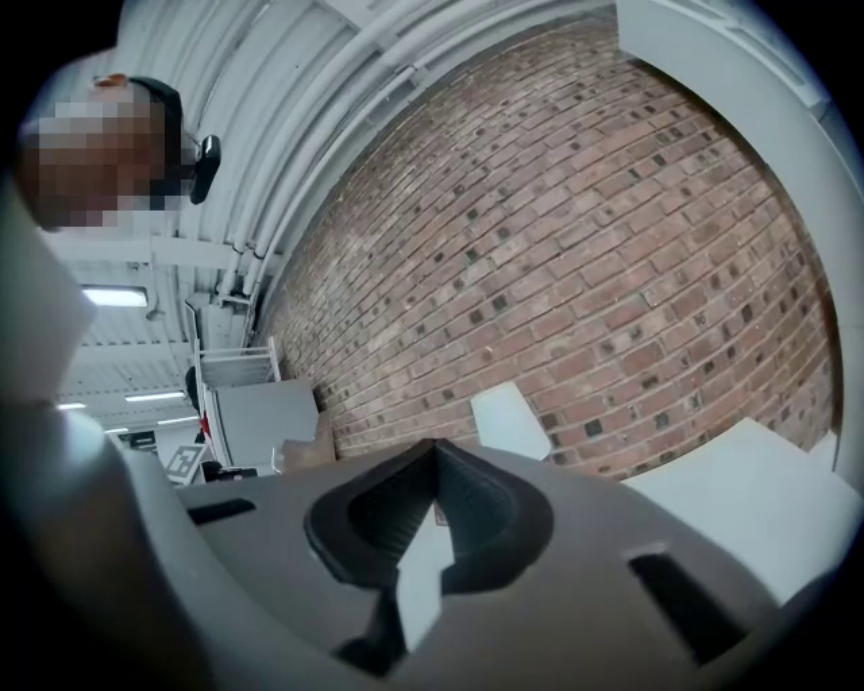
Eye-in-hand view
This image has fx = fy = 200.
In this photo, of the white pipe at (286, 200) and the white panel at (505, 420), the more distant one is the white pipe.
